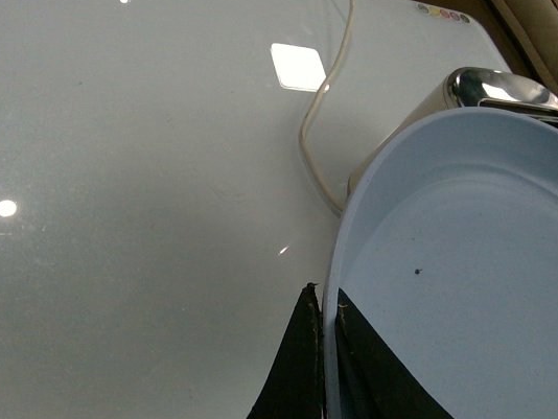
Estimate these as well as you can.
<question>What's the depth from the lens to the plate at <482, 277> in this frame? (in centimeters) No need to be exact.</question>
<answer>15 centimetres</answer>
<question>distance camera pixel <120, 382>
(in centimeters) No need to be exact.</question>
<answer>30 centimetres</answer>
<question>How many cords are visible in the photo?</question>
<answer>One</answer>
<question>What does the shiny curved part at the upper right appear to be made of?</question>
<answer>It appears to be made of polished metal.</answer>
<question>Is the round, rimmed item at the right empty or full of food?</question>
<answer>Empty of food</answer>
